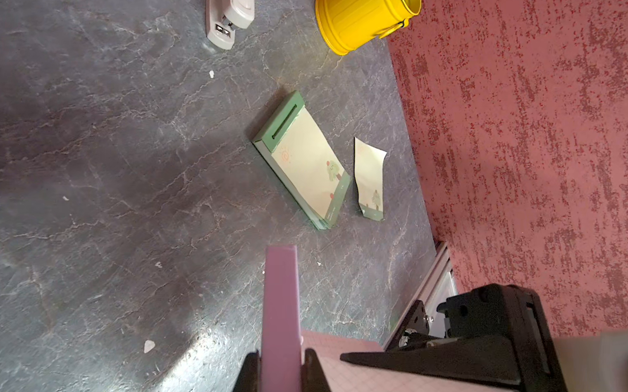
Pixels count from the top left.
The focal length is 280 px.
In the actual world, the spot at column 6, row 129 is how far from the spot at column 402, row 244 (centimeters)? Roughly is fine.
That's roughly 56 centimeters.
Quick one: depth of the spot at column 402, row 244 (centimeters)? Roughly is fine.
The depth is 56 centimeters.
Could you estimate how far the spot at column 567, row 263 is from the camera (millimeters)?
It's roughly 617 millimeters from the lens.
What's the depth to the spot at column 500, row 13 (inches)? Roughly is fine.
About 22 inches from the camera.
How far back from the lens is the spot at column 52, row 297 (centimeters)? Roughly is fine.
The spot at column 52, row 297 sits about 16 centimeters away.
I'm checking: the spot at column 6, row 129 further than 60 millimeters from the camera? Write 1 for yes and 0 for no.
1
